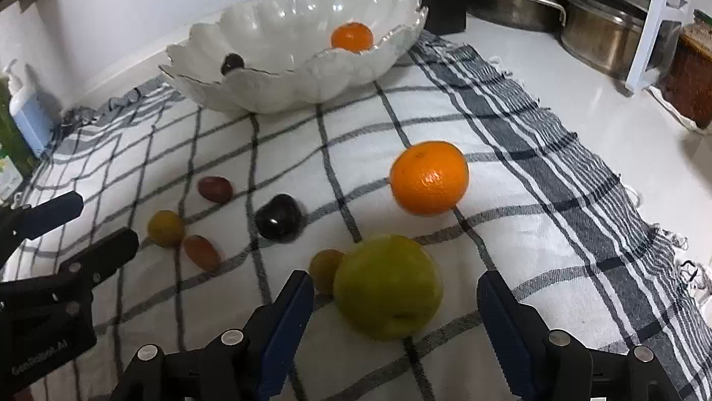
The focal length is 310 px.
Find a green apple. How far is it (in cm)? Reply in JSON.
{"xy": [388, 294], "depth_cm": 11.7}
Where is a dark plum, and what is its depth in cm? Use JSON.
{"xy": [278, 219], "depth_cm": 16.6}
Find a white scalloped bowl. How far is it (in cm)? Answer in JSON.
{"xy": [289, 83], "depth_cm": 20.8}
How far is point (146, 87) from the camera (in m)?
0.335
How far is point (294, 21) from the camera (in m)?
0.368
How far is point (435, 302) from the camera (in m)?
0.124
